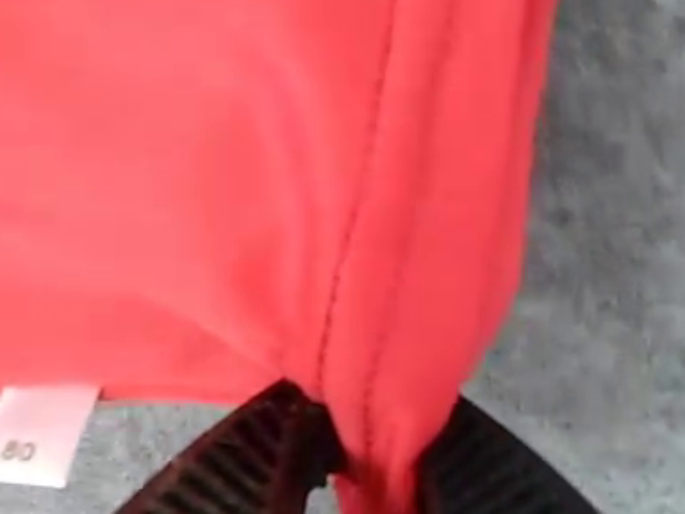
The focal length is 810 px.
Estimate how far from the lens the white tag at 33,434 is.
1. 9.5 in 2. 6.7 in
2
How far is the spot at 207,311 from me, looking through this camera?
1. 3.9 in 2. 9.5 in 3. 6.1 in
3
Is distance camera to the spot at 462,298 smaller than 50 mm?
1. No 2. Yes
1
